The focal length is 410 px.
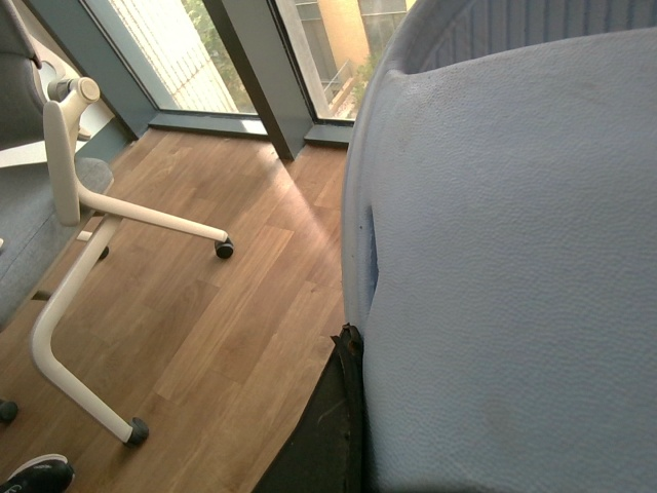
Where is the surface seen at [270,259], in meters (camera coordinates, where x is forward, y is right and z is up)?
(1.066, -0.150, -0.018)

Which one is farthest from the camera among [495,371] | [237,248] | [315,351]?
[237,248]

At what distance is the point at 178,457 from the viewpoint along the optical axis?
0.794m

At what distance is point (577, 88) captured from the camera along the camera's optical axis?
0.226 ft

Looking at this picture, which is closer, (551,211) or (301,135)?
(551,211)

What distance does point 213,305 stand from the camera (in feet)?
3.327

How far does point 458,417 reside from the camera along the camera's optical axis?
64 millimetres

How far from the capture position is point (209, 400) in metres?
0.849

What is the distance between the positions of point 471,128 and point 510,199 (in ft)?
0.055

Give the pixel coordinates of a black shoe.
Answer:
[37,475]

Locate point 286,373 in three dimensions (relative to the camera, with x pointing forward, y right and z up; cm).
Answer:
(83.6, -8.4, -24.6)

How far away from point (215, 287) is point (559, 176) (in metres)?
1.044

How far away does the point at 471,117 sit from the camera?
0.075 meters

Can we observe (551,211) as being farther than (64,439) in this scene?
No

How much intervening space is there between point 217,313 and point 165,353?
0.485 feet

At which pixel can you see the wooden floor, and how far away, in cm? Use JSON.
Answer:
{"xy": [237, 299], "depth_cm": 100.5}

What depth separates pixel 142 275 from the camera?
3.788 ft

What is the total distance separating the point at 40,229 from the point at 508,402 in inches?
33.33

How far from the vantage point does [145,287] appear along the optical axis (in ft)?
3.680
